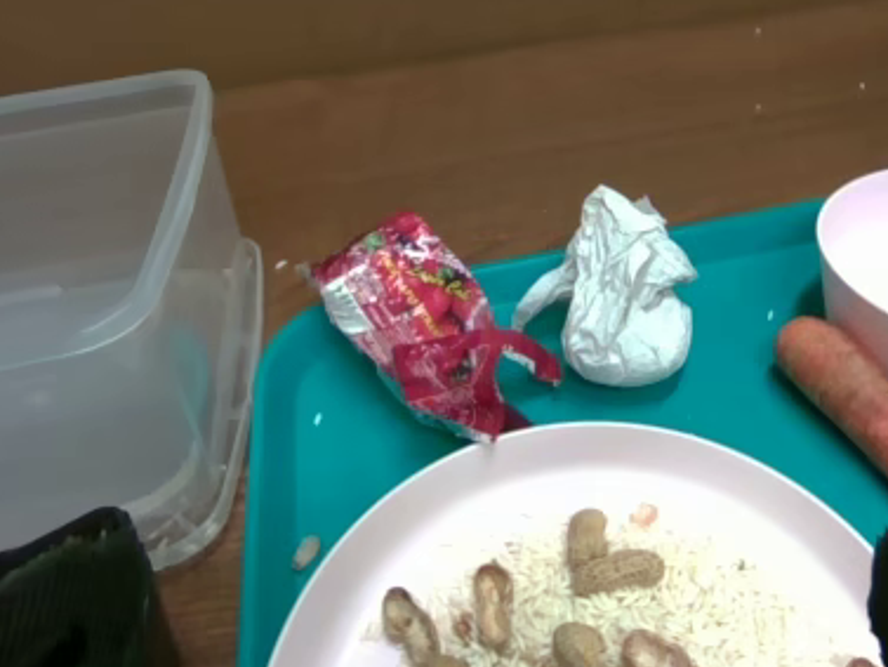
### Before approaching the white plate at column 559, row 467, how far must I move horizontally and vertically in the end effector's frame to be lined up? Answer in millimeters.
right: 17 / down: 107

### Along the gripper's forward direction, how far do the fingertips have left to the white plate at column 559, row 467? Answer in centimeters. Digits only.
14

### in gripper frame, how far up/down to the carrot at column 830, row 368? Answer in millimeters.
down: 79

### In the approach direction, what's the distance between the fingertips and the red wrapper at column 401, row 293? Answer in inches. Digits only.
9

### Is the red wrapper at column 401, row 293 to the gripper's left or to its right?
left

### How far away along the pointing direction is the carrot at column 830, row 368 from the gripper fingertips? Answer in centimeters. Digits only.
16

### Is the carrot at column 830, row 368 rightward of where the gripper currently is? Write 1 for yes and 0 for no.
1

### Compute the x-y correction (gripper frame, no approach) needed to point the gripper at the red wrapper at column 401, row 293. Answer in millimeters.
left: 47 / down: 75

